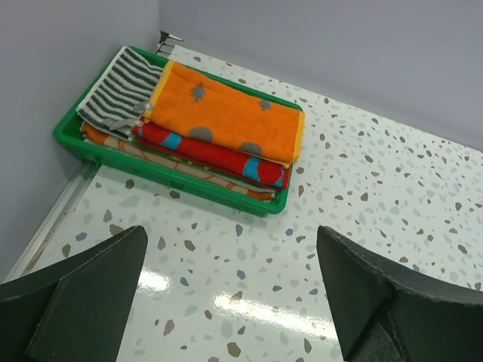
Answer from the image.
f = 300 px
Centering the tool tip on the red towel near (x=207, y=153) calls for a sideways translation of 5.0 cm left.
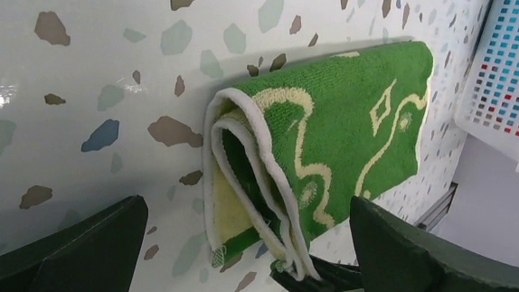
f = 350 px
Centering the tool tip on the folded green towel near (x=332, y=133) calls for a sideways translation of 5.1 cm right.
